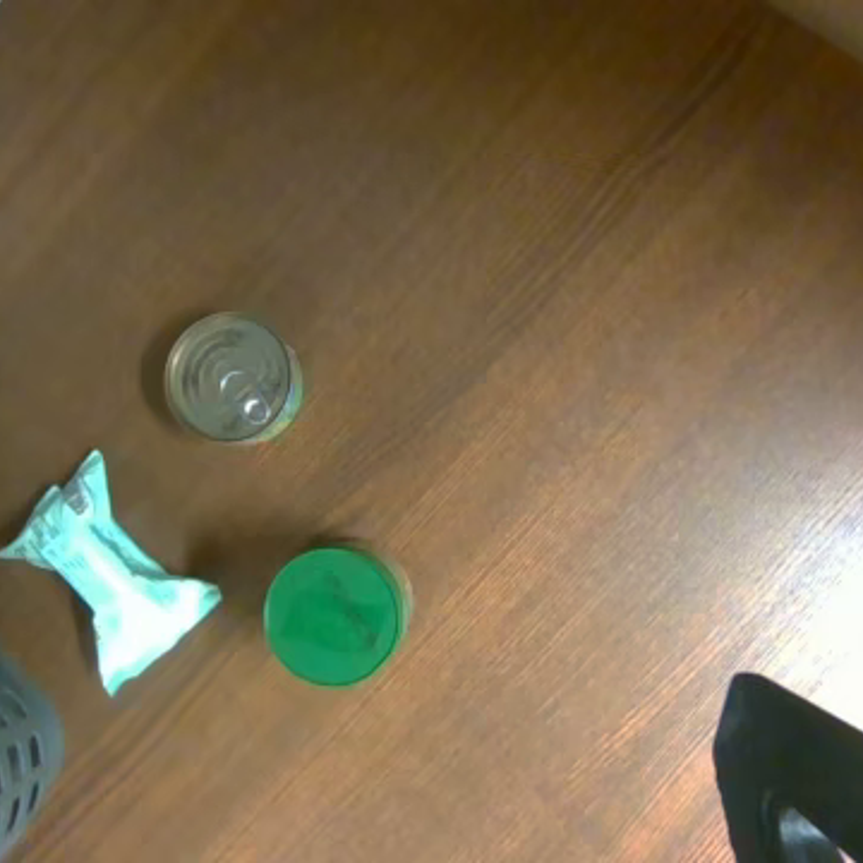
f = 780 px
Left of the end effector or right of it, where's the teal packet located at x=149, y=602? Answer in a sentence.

To reach the teal packet located at x=149, y=602, the hand has to go left.

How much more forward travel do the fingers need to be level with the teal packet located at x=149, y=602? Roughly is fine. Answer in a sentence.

Counting only the direction the gripper points, the teal packet located at x=149, y=602 is ahead of the jaw tips by 28cm.

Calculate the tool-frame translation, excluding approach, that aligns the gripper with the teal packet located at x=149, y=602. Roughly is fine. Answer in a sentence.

To line the gripper up with the teal packet located at x=149, y=602 in its own frame, it should move 10cm to the left and 20cm down.

